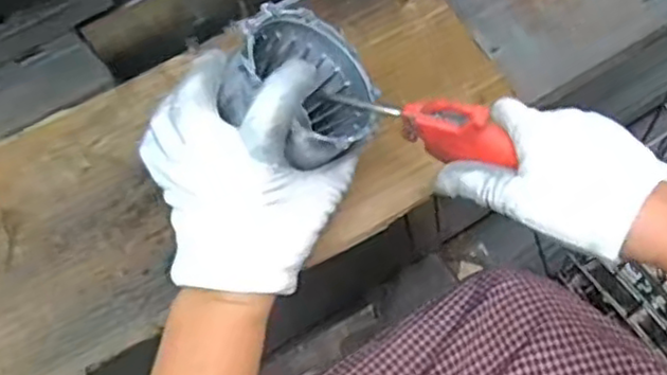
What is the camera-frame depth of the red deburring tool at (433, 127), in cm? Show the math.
Opposite edges: (320, 97), (518, 166)
Actual size parallel to the image plane: about 12.6 cm
Size in pixels = sqrt((518 - 320)^2 + (166 - 97)^2) = 210 px
Focal length: about 690 px
Depth = focal length * actual size / size in pixels = 690 * 12.6 / 210 = 41.4 cm
